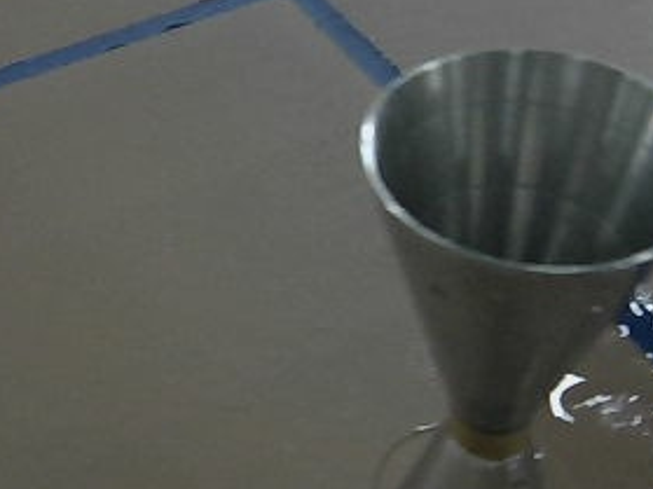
the surface at x=228, y=8 distance to camera:
0.384 m.
the surface at x=621, y=171 observed depth:
0.169 m.
which farther the surface at x=129, y=29 or the surface at x=602, y=281:
The surface at x=129, y=29.
the surface at x=258, y=186 depth value:
0.322 m.
the surface at x=368, y=331 z distance from camera:
0.283 m.
camera-to-surface at x=370, y=328 distance:
0.283 m.
